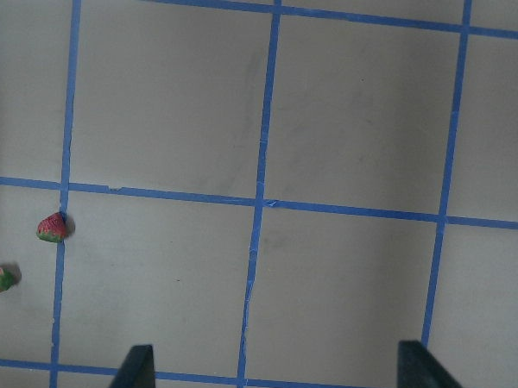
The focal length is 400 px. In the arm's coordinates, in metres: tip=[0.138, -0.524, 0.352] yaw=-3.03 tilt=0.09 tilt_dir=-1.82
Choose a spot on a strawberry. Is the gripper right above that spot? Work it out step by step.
Strawberry: pixel (50, 230)
Where the gripper would land: (247, 247)
Error right in the image: about -0.233 m
Error up in the image: about 0.029 m
Image right, in the arm's axes = (cos(yaw), sin(yaw)) = (cos(-3.03), sin(-3.03)) = (-0.994, -0.111)
Image up, in the arm's axes = (-sin(yaw), cos(yaw)) = (0.111, -0.994)
Move = error right * image right + error up * image up = -0.233 * (-0.994, -0.111) + 0.029 * (0.111, -0.994) = (0.235, -0.003) m
Target = tip + move = (0.138, -0.524) + (0.235, -0.003) = (0.373, -0.527) m
Distance to move = sqrt(0.235^2 + (-0.003)^2) = 0.235 m
Lined up (within 0.02 m)? 0.235 >= 0.02, so no
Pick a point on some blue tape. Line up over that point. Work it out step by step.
Blue tape: pixel (428, 325)
Where the gripper would land: (247, 247)
Error right in the image: about 0.235 m
Error up in the image: about -0.108 m
Image right, in the arm's axes = (cos(yaw), sin(yaw)) = (cos(-3.03), sin(-3.03)) = (-0.994, -0.111)
Image up, in the arm's axes = (-sin(yaw), cos(yaw)) = (0.111, -0.994)
Move = error right * image right + error up * image up = 0.235 * (-0.994, -0.111) + (-0.108) * (0.111, -0.994) = (-0.246, 0.081) m
Target = tip + move = (0.138, -0.524) + (-0.246, 0.081) = (-0.108, -0.443) m
Distance to move = sqrt((-0.246)^2 + 0.081^2) = 0.259 m
Lined up already (within 0.02 m)? 0.259 >= 0.02, so no
